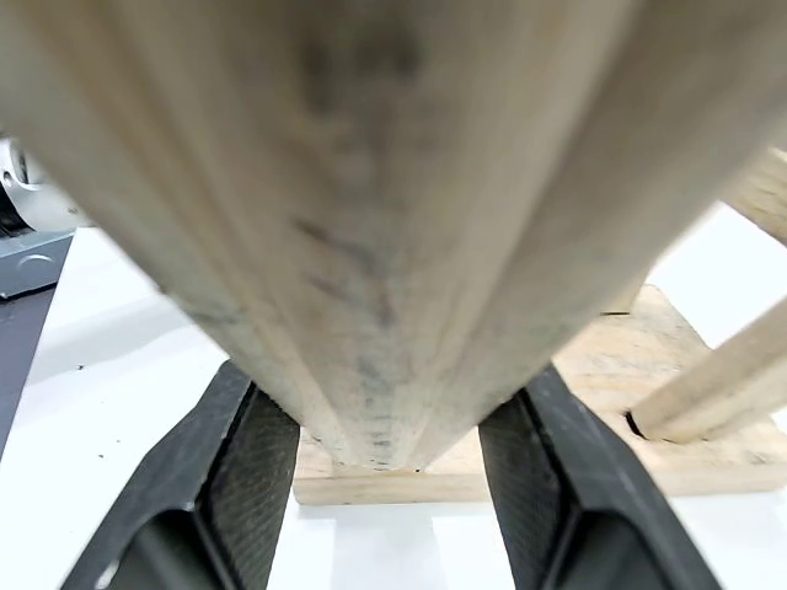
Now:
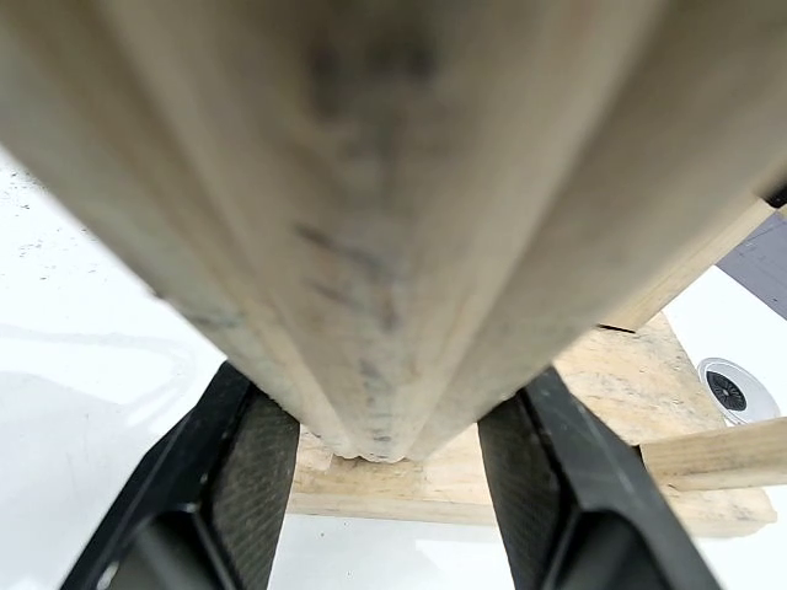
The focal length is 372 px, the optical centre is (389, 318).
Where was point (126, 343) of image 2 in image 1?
hidden
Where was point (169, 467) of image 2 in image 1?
on the gripper
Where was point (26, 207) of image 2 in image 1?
hidden
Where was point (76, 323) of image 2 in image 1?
hidden
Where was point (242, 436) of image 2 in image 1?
on the gripper
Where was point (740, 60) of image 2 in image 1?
on the gripper
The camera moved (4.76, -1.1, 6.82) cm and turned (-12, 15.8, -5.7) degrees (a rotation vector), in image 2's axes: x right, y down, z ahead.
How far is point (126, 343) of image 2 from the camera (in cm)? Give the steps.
Match in image 1: hidden, so can't triangulate
Depth by eye ≈ 17.5 cm
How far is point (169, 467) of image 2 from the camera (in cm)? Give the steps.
Match in image 1: it moves with the camera, so can't triangulate
Depth by eye ≈ 5.8 cm
